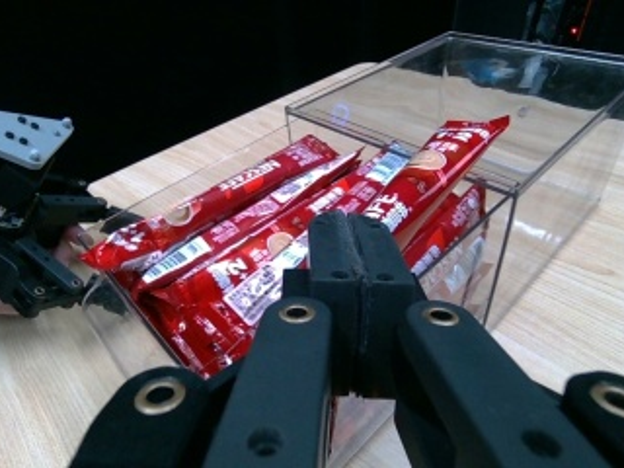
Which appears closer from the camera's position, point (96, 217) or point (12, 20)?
point (96, 217)

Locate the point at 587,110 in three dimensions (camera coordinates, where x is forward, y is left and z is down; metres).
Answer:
(0.311, -0.203, -0.091)

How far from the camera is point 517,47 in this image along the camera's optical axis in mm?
325

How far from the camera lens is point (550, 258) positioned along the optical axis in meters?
0.295

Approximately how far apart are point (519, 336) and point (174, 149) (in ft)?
1.295

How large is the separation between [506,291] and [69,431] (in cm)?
26.0

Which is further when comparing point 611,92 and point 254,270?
point 611,92

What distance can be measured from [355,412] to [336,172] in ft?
0.402

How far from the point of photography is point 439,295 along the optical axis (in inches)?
7.57

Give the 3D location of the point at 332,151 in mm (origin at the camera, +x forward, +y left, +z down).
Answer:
(255, -12, -50)

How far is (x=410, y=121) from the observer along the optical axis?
1.243 feet

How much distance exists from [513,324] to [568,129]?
17.1cm

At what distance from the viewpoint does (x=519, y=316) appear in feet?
0.871

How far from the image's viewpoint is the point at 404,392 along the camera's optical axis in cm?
7.6

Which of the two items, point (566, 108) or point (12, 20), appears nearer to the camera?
point (566, 108)

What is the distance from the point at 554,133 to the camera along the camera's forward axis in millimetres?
340

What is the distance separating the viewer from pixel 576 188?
0.263 m
